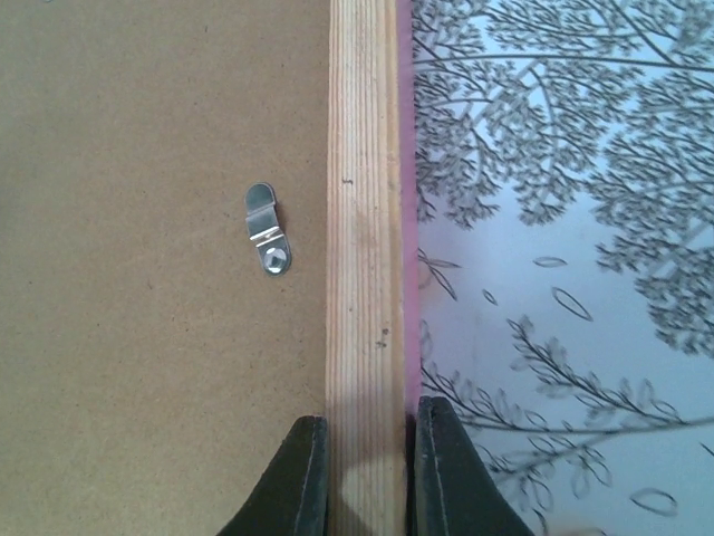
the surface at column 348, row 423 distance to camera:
8.7 centimetres
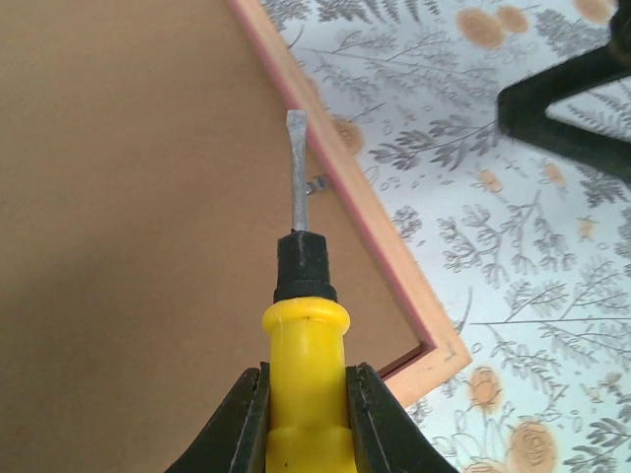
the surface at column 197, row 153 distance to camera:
22.0 centimetres
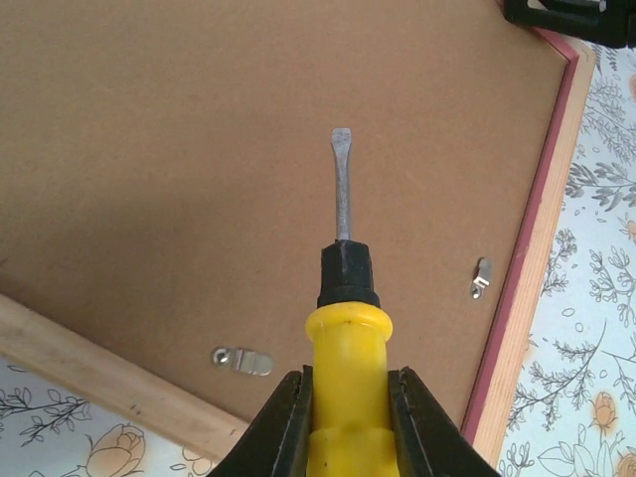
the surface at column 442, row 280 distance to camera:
21.7 centimetres
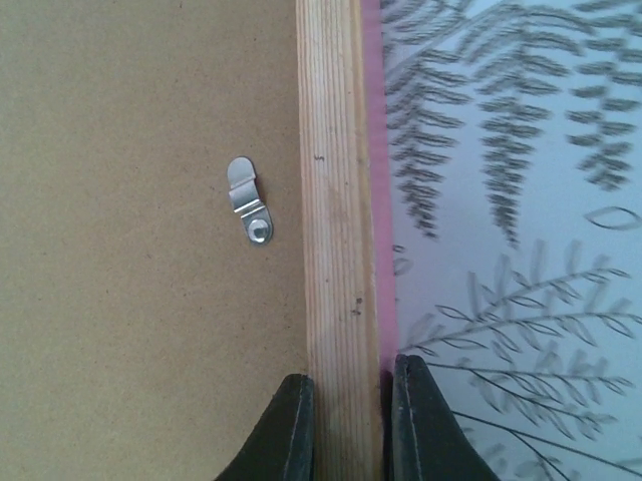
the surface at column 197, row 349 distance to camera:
11.7 centimetres
